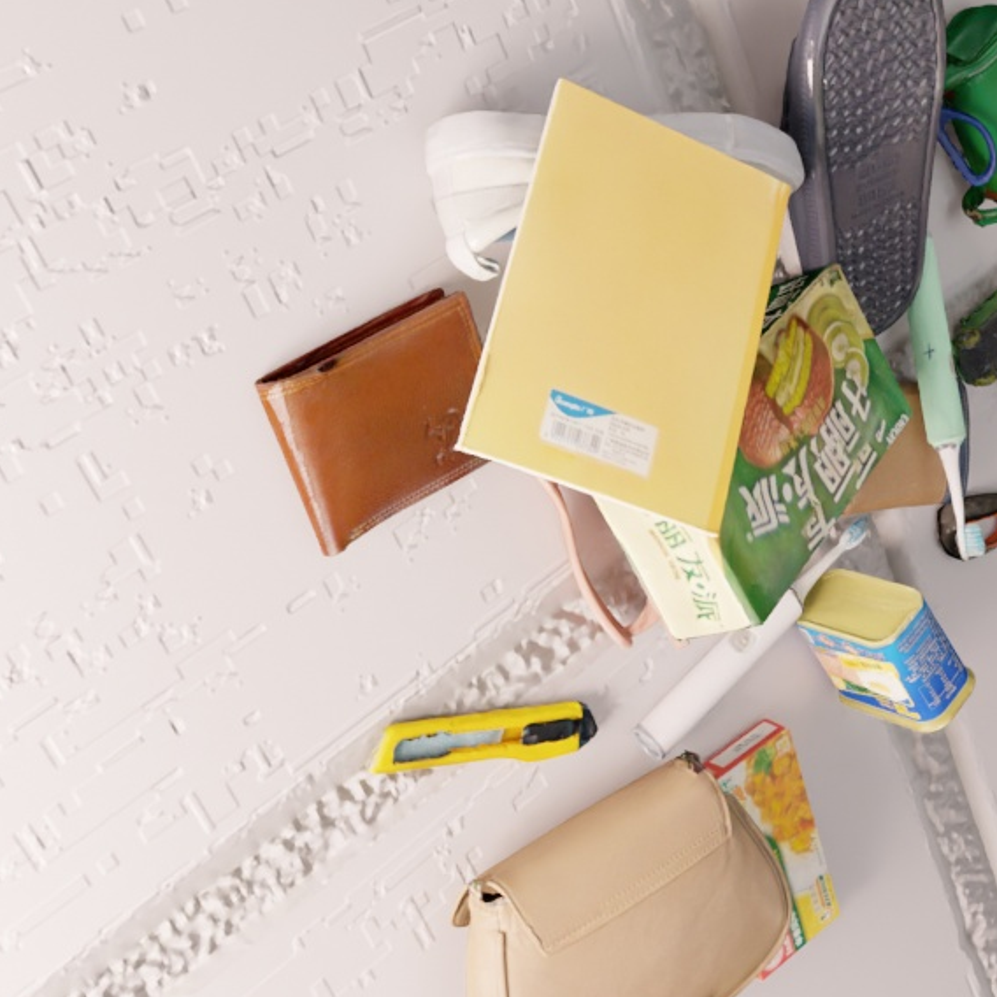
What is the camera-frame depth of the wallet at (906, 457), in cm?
110.4
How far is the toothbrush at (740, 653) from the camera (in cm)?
103.9
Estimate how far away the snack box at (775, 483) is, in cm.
93.6
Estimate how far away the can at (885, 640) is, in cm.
106.2
